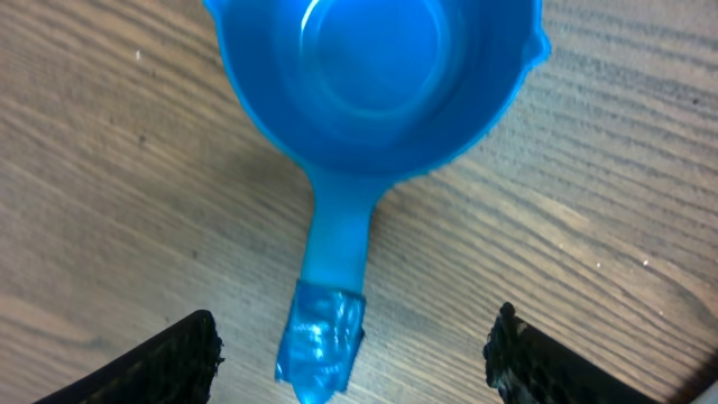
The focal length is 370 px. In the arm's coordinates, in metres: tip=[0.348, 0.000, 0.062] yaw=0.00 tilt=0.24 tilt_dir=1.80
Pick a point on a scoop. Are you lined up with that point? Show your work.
Scoop: pixel (370, 79)
Spot straight below the gripper: (361, 295)
Gap right in the image ≈ 0.000 m
Gap up in the image ≈ 0.070 m
Image right, in the arm's axes = (cos(yaw), sin(yaw)) = (cos(0.00), sin(0.00)) = (1.000, 0.000)
Image up, in the arm's axes = (-sin(yaw), cos(yaw)) = (0.000, 1.000)
Move = gap right × image right + gap up × image up = 0.000 × (1.000, 0.000) + 0.070 × (0.000, 1.000) = (0.000, 0.070) m
New position = tip + move = (0.348, 0.000) + (0.000, 0.070) = (0.348, 0.070) m
Distance to move = √(0.000² + 0.070²) = 0.070 m
Lined up (within 0.02 m)? 0.070 ≥ 0.02, so no
